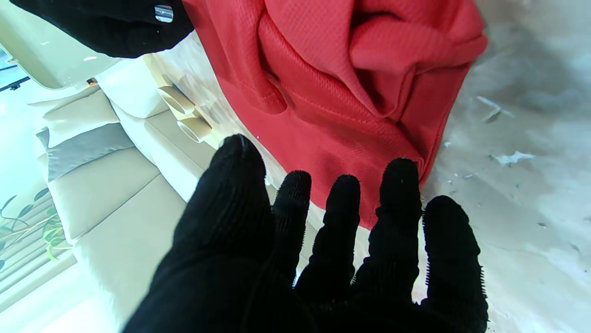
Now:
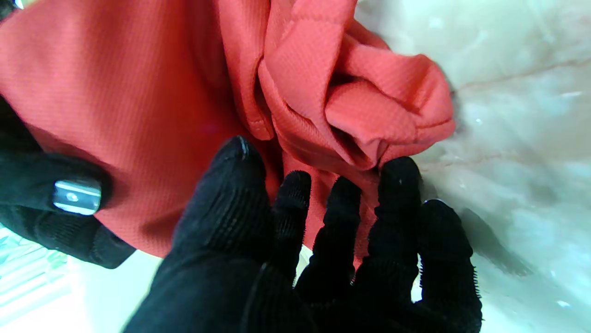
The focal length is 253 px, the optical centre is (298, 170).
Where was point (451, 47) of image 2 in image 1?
out of view
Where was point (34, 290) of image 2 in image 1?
[40, 266]
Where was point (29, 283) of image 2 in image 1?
[33, 260]
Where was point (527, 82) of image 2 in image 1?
out of view
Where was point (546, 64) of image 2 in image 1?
out of view
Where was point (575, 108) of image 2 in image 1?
out of view
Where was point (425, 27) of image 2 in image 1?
out of view
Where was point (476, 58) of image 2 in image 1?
out of view
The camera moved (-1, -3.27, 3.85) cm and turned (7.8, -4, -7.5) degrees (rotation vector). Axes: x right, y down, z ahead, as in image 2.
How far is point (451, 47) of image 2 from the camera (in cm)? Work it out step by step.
In image 1: out of view, so can't triangulate
Depth by eye: about 8.4 cm
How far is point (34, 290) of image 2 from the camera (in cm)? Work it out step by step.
In image 1: (40, 266)
Lens distortion: too large to triangulate
Depth by eye: about 44.8 cm
